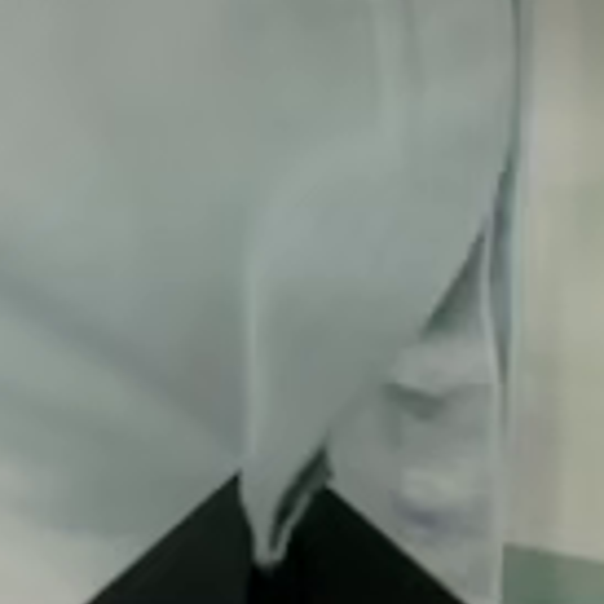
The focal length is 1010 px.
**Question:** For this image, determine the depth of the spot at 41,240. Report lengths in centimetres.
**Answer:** 22.0 cm

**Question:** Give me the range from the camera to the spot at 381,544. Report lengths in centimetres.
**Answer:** 15.5 cm

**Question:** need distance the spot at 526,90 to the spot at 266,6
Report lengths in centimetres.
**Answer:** 4.9 cm

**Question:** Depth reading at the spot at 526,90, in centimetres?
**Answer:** 16.9 cm

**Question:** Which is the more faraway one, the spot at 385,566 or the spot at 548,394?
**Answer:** the spot at 548,394

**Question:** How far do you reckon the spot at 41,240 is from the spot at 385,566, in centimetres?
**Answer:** 11.4 cm

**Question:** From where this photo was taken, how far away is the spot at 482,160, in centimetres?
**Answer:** 18.0 cm

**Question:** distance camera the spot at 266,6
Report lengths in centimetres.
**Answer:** 18.3 cm

